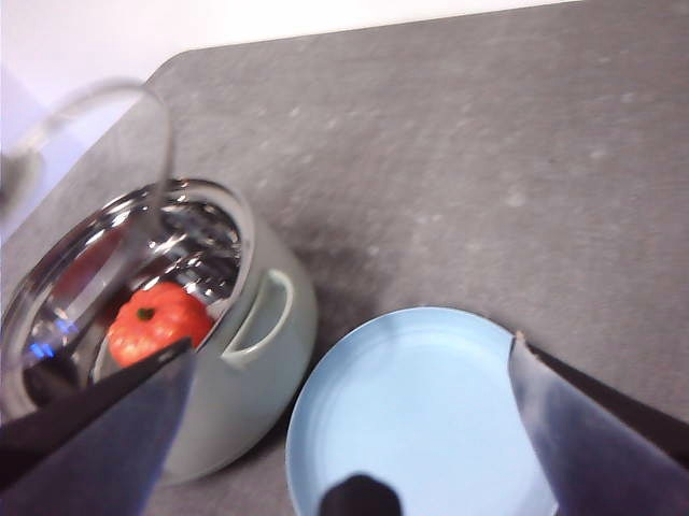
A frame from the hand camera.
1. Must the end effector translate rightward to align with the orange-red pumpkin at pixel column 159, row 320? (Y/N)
N.
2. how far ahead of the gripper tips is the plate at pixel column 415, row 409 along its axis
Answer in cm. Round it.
19 cm.
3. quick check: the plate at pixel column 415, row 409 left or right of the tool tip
Right.
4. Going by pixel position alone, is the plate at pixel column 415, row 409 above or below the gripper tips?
Below.
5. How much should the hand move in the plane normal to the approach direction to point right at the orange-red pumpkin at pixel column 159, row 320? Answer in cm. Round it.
Left: 15 cm, down: 11 cm.
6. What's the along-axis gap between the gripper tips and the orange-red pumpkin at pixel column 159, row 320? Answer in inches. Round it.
9 in.
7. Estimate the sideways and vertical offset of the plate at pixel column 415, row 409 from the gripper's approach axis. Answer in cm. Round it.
Right: 5 cm, down: 18 cm.
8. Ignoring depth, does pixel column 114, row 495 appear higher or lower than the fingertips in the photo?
Lower.
